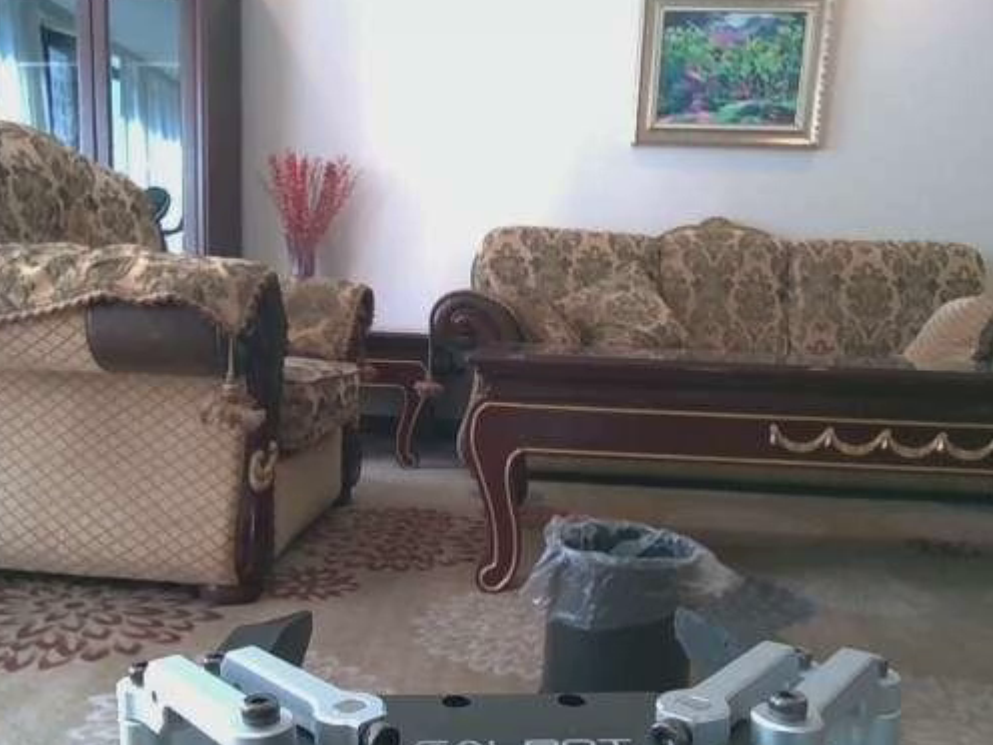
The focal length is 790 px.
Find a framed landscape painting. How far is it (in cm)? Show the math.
Position in the image: (733, 63)
Endpoints: (641, 64), (831, 69)
Apparent size = sqrt((831 - 641)**2 + (69 - 64)**2) = 190 px
Physical size ~ 78.4 cm
Depth = focal length * physical size / apparent size = 790 * 78.4 / 190 = 326.0 cm
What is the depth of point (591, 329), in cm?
298.0
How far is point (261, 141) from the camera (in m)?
3.54
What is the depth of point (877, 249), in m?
3.11
